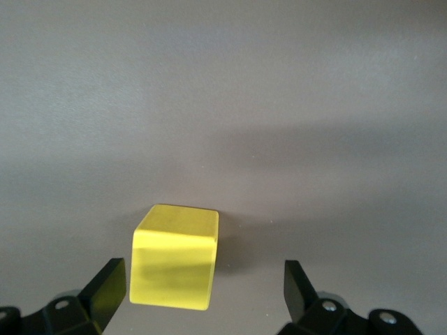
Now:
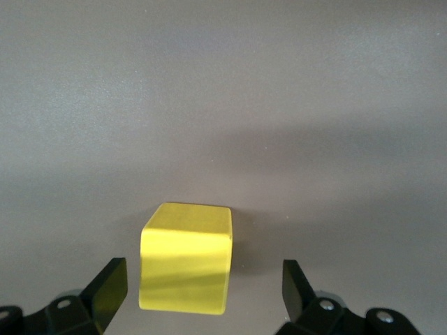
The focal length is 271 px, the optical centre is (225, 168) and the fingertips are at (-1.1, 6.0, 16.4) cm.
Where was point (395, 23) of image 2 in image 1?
[390, 35]
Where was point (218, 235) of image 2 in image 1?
[204, 238]
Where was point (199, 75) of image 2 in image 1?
[195, 77]
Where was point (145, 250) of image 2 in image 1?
[137, 249]
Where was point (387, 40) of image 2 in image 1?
[383, 51]
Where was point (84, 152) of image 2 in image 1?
[82, 154]
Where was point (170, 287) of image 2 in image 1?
[159, 284]
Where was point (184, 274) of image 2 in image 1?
[172, 273]
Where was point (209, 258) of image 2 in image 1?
[195, 258]
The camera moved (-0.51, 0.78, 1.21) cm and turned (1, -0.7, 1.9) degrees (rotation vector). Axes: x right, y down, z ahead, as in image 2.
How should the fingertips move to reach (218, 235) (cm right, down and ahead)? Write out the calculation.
Match in image 1: (204, 238)
Lens distortion: small
With the camera's turn undone = (204, 238) rotated by (-1, 0.7, -1.9) degrees = (210, 244)
Disparity in y = 244 − 235 = 9 px, too small to triangulate
Estimated depth ≈ 14.6 cm
Right of the camera = (x − centre x) × depth / focal length = (218 − 225) × 14.6 / 271 = -0.4 cm
Down from the camera = (y − centre y) × depth / focal length = (235 − 168) × 14.6 / 271 = 3.6 cm
Offset = (right, down, depth) − fingertips = (-0.4, 3.6, 14.6) − (-1.1, 6.0, 16.4) = (0.7, -2.4, -1.8) cm
If I closed now, would that point be between the fingertips? no
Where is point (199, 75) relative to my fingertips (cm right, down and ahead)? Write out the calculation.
Match in image 1: (195, 77)
Lens distortion: small
With the camera's turn undone = (195, 77) rotated by (-1, 0.7, -1.9) degrees = (196, 83)
Disparity in y = 83 − 75 = 8 px, too small to triangulate
Estimated depth ≈ 17.6 cm
Right of the camera = (x − centre x) × depth / focal length = (199 − 225) × 17.6 / 271 = -1.7 cm
Down from the camera = (y − centre y) × depth / focal length = (75 − 168) × 17.6 / 271 = -6.0 cm
Offset = (right, down, depth) − fingertips = (-1.7, -6.0, 17.6) − (-1.1, 6.0, 16.4) = (-0.6, -12.0, 1.2) cm
If I closed now, would that point be between the fingertips? no
